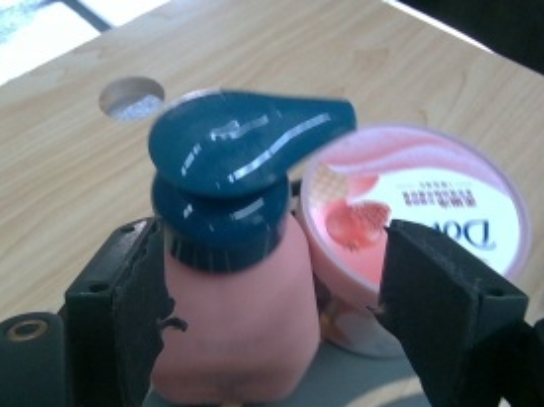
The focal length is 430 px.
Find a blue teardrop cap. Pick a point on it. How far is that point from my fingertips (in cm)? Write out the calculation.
Where the fingertips would meet: at (272, 265), depth ≈ 11.4 cm
Blue teardrop cap: at (230, 137), depth ≈ 9.9 cm
Forward = object depth − fingertip depth = 9.9 − 11.4 = -1.5 cm
Right of the fingertips ≈ -1.1 cm
Down from the fingertips ≈ -3.0 cm
Total distance = √(forward² + right² + down²) = √((-1.5)² + (-1.1)² + (-3.0)²) = 3.5 cm
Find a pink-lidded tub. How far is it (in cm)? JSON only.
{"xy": [394, 172], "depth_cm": 19.2}
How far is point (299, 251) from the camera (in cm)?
14.6
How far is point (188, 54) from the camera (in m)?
0.354
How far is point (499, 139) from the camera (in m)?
0.304
